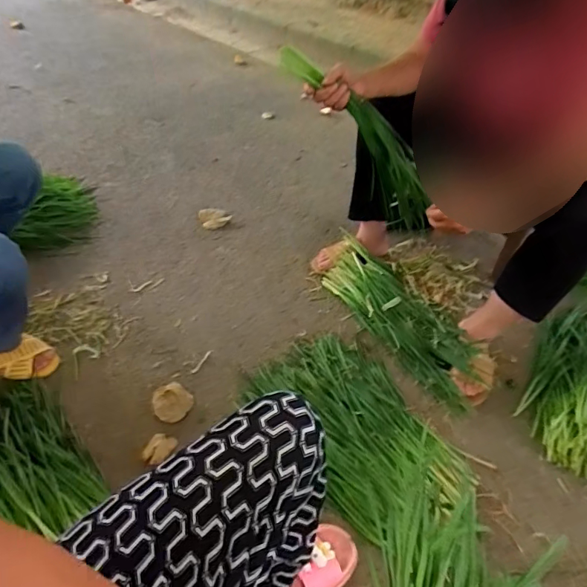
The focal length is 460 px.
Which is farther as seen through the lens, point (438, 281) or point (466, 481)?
point (438, 281)

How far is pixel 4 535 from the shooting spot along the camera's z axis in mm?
278

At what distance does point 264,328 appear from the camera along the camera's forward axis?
1.10m

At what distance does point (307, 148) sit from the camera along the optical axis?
71.25 inches

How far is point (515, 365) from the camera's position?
107.0 cm

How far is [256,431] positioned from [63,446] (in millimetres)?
586

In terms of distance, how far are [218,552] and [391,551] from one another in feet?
0.50

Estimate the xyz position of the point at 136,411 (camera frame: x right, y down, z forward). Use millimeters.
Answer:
(-316, 237, 919)

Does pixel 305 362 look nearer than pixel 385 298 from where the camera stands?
Yes

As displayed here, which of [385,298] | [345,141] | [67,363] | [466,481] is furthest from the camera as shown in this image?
[345,141]

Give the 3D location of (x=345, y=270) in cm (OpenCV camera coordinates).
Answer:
(14.0, -6.3, 122.1)

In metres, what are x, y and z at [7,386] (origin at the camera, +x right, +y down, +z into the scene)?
(-0.594, 0.192, 0.950)

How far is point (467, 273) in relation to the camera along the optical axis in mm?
1291

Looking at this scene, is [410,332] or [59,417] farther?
[410,332]

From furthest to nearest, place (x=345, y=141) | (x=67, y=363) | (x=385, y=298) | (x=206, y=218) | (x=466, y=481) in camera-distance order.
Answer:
(x=345, y=141) > (x=206, y=218) > (x=385, y=298) > (x=67, y=363) > (x=466, y=481)

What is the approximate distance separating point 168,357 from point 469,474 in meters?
0.66

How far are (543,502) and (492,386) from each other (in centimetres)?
24.3

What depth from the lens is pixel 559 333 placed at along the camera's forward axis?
1.13 m

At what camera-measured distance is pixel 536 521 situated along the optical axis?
0.82 m

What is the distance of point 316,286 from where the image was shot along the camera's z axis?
1.21 metres

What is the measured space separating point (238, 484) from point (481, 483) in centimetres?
63.1

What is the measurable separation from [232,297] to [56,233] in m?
0.55

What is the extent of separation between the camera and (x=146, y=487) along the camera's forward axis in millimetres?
407
